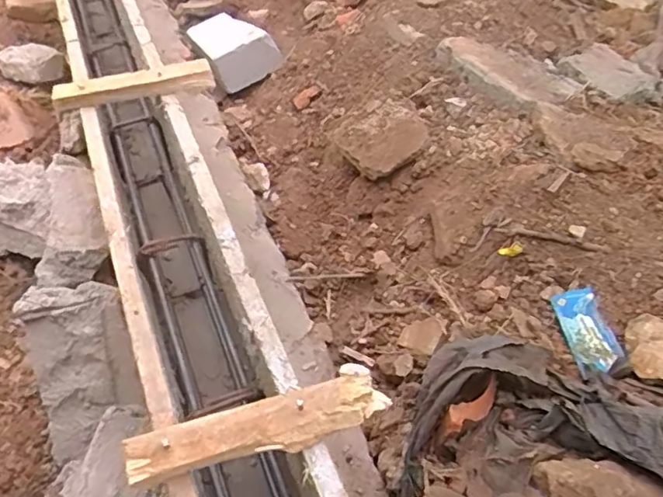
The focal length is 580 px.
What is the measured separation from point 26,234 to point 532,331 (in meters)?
0.626

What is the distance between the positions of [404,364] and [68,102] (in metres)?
0.471

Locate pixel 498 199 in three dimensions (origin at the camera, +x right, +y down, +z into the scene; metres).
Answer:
(0.187, -0.055, 0.650)

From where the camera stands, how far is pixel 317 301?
764mm

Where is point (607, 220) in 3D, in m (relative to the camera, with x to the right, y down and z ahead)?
(0.289, -0.029, 0.606)

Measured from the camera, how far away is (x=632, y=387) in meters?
0.508

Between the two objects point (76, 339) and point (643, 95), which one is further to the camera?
point (643, 95)

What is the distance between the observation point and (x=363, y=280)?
73.5cm

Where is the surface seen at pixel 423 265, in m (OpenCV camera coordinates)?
(0.111, 0.021, 0.701)

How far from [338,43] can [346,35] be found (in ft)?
0.083

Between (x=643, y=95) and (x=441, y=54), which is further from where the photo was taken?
(x=441, y=54)

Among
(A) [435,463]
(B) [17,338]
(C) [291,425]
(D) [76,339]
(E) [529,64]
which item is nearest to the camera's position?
(C) [291,425]

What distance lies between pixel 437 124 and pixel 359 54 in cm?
24.8

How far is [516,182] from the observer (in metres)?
0.648

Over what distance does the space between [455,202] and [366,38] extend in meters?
0.393

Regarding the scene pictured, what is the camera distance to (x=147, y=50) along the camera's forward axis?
73.4cm

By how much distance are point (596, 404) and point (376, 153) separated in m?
0.407

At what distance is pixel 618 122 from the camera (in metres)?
0.697

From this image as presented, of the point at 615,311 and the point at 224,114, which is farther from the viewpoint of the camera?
the point at 224,114

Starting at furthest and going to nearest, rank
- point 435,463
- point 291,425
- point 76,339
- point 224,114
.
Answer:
point 224,114, point 76,339, point 435,463, point 291,425

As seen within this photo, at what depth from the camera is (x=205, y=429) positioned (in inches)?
15.01

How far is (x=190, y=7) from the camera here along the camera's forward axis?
123.1cm

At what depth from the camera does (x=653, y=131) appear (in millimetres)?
669
